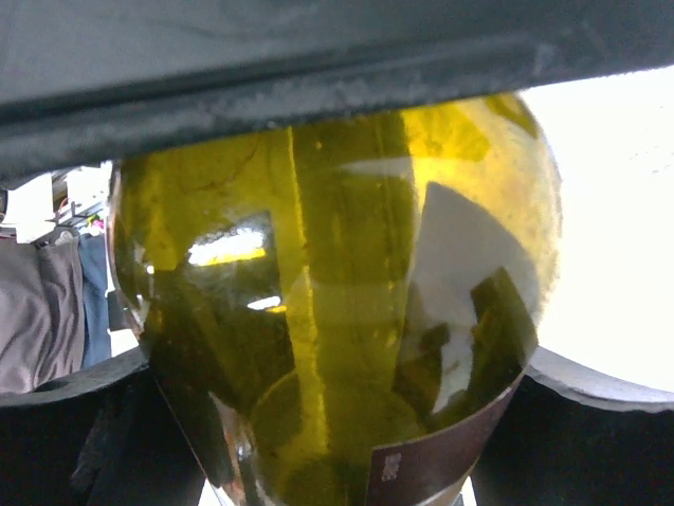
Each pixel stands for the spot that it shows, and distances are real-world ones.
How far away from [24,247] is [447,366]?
1.14m

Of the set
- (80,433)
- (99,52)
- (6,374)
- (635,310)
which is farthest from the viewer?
(6,374)

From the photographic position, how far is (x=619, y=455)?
0.05 m

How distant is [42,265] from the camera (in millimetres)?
932

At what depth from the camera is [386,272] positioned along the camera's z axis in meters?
0.06

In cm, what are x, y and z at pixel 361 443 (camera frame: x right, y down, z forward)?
(0.4, 3.3, 7.0)

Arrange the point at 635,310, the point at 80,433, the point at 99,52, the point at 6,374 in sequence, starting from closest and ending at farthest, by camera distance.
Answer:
the point at 99,52 → the point at 80,433 → the point at 635,310 → the point at 6,374

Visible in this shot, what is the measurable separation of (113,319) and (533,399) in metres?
0.78

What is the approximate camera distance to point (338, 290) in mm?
61

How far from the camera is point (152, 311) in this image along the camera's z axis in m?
0.07

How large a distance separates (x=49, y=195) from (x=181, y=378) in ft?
3.45

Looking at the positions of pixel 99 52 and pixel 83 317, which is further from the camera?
pixel 83 317

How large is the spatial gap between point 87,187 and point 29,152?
0.93 m

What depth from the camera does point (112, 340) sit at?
0.73 m

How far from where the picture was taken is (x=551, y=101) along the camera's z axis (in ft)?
1.08

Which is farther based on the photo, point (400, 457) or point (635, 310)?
point (635, 310)

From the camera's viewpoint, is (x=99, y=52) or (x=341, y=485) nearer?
(x=99, y=52)

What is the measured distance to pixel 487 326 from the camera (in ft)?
0.22

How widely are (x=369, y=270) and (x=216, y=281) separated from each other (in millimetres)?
23

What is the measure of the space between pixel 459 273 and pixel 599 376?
42 millimetres

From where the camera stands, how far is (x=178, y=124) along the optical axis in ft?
0.10

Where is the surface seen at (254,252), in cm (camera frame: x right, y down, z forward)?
(-1.2, 0.0, 6.1)

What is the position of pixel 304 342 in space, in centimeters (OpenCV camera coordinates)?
(-0.5, 1.4, 6.3)
